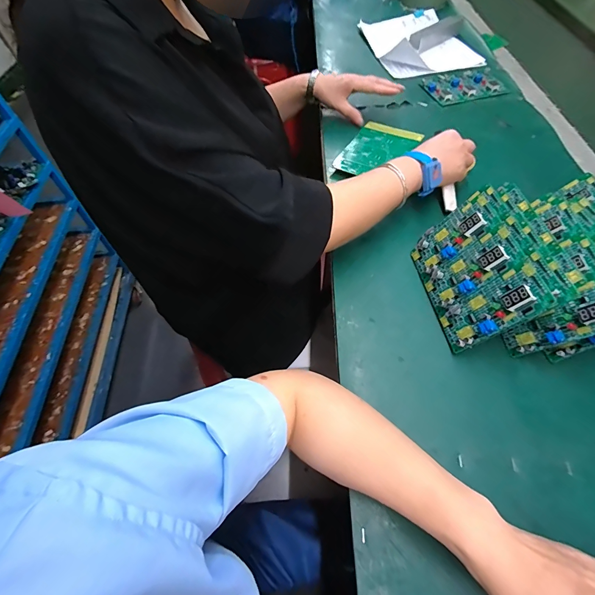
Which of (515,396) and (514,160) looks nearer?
(515,396)

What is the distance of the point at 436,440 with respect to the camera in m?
0.316

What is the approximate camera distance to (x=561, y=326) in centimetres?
32.5

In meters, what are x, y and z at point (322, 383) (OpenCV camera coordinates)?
(0.023, 0.080, 0.306)

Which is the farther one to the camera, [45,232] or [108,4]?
[45,232]

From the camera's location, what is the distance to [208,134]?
1.061ft

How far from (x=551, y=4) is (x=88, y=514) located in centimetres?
155.9

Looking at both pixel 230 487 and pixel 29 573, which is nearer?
pixel 29 573

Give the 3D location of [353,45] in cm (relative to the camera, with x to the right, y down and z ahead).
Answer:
(13.7, -61.3, 80.8)

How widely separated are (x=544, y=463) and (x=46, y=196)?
3.840 feet

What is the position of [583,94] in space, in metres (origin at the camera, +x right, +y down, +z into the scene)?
(0.791, -0.562, 0.915)

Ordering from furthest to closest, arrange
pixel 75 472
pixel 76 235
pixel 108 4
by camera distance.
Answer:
pixel 76 235 > pixel 108 4 > pixel 75 472

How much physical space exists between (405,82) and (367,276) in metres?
0.507

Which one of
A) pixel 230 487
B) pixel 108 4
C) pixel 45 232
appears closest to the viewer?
pixel 230 487

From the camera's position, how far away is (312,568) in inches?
16.03

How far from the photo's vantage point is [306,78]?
0.599 metres

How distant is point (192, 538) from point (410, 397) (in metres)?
0.241

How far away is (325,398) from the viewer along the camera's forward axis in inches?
11.67

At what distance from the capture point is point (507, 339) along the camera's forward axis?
361mm

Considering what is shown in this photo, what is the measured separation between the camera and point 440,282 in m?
0.390

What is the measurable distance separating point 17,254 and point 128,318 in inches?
18.02

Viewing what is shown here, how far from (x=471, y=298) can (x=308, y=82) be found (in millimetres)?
485

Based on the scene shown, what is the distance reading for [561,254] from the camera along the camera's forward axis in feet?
1.083
